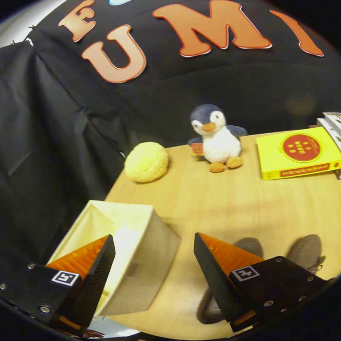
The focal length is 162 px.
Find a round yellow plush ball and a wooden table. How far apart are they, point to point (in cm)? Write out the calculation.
Round yellow plush ball: at (146, 162), depth ~ 53.3 cm
Wooden table: at (227, 204), depth ~ 38.7 cm
Difference in the image plane ~ 25.5 cm
Depth difference = 53.3 - 38.7 = 14.6 cm
Straight-line distance = sqrt(difference in the image plane**2 + depth difference**2) = sqrt(25.5**2 + 14.6**2) = 29.4 cm
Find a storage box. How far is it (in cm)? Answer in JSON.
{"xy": [133, 253], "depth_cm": 21.2}
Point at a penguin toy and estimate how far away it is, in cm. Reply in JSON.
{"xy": [218, 139], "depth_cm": 44.3}
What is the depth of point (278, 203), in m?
0.307
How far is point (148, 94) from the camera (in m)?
0.651
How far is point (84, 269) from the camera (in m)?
0.080
